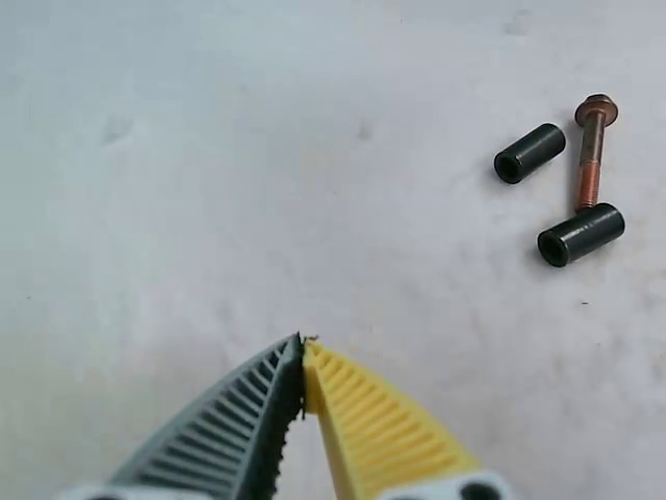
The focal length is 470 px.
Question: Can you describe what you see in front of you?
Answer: I see a pale, mostly bare surface with a few faint smudges. Towards the right lie two dark, hollow cylinders and a rusty-brown bolt with a flanged head. The tips of my gripper, one dark grey and one yellow, reach in from the bottom.

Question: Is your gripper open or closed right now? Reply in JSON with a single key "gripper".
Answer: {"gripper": "closed"}

Question: Where along the depth axis is the sleeves at (x=530, y=153), counting from the camera?
Answer: 227 millimeters

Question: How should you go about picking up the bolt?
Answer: Grip it across the middle of its shank, taking care not to knock the cylinder by its threaded end.

Question: In the real world, how wide is the sleeves at (x=530, y=153)?
Answer: 17 millimeters

